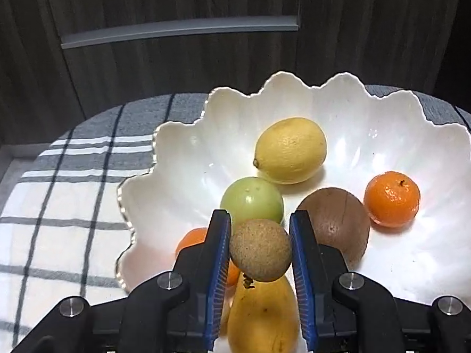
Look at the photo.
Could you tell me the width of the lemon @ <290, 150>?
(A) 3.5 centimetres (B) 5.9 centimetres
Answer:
B
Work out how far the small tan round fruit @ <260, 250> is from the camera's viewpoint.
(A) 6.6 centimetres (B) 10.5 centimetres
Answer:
B
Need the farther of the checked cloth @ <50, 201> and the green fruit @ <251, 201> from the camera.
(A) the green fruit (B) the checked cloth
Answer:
B
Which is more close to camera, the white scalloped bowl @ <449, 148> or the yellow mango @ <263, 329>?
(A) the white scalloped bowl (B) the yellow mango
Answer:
B
